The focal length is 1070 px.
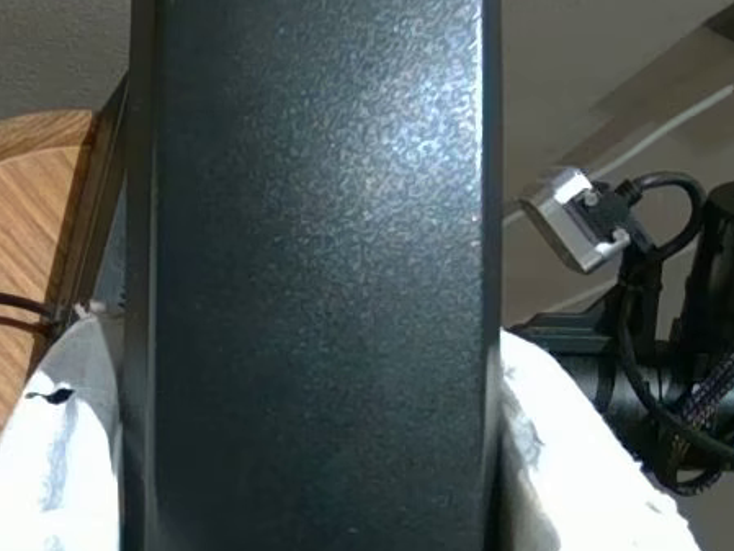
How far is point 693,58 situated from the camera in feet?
2.59

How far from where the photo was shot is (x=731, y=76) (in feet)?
2.68

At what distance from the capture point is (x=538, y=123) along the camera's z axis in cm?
85.0

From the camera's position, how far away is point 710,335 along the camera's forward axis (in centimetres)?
46.2

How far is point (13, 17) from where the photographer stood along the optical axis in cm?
54.8

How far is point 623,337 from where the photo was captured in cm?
46.2

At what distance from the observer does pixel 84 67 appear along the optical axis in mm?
603
